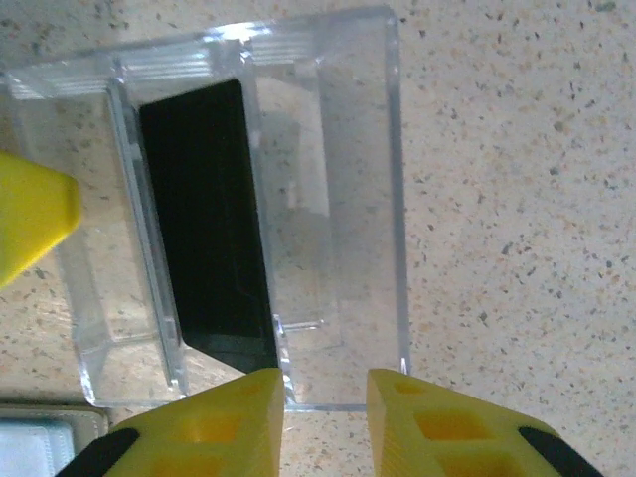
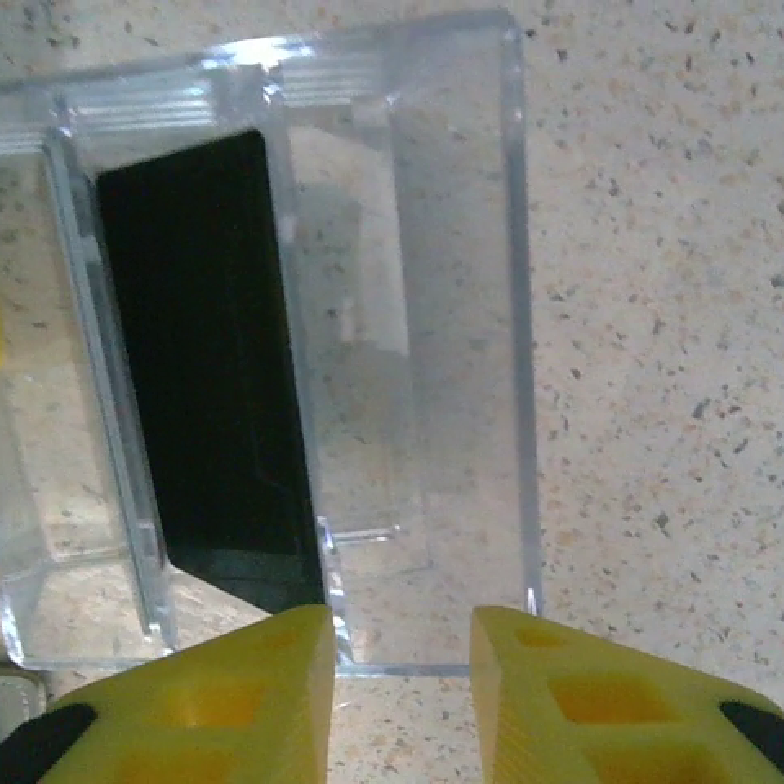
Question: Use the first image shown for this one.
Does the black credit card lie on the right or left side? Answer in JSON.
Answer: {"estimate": "left"}

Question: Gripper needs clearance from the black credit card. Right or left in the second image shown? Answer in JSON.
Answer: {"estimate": "right"}

